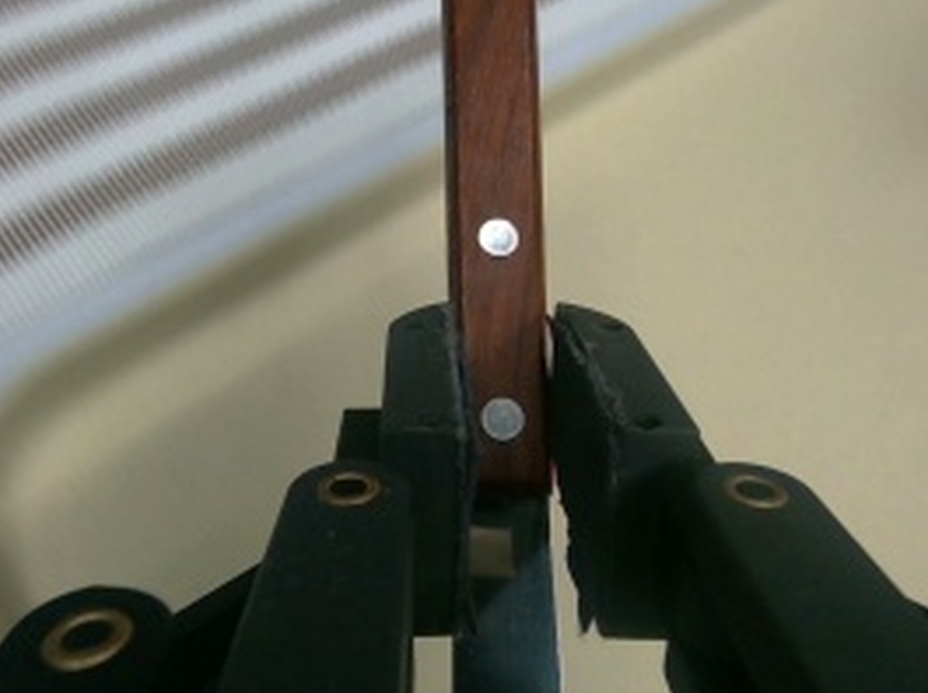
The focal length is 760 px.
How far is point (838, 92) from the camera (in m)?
0.245
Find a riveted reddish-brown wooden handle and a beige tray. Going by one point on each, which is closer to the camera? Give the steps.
Riveted reddish-brown wooden handle: pixel (495, 278), depth ≈ 9.6 cm
Beige tray: pixel (863, 173), depth ≈ 23.1 cm
Compare the depths: 9.6 < 23.1
Closer: riveted reddish-brown wooden handle
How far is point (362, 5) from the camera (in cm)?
22.3
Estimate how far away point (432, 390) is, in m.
0.080
